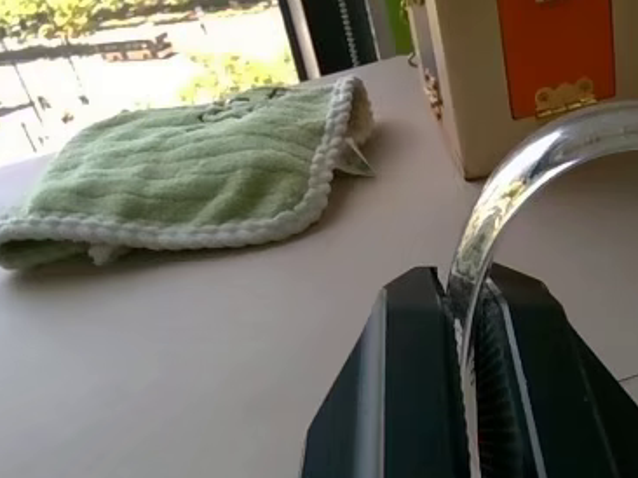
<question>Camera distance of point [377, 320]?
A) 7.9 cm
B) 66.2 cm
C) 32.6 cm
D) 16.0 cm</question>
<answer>A) 7.9 cm</answer>
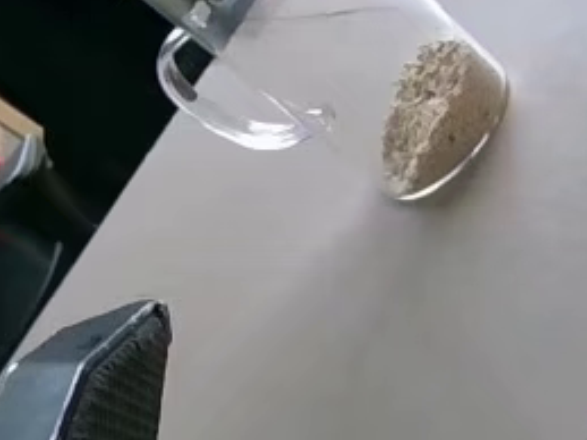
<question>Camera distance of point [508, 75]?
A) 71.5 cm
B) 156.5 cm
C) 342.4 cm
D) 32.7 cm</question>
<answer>D) 32.7 cm</answer>
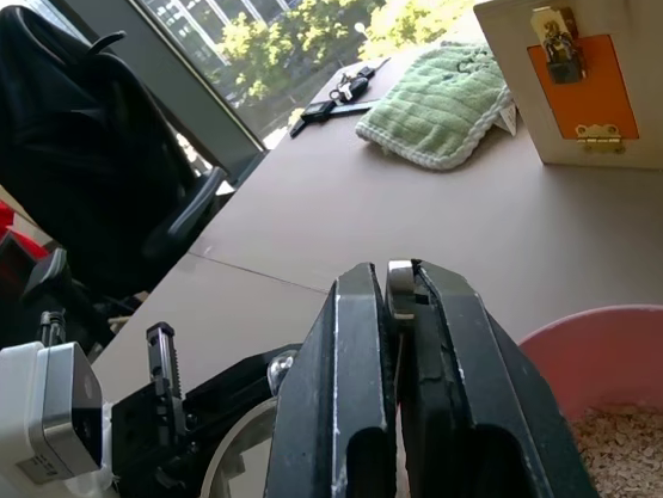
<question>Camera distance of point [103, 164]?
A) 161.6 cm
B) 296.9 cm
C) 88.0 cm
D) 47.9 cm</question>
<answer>C) 88.0 cm</answer>
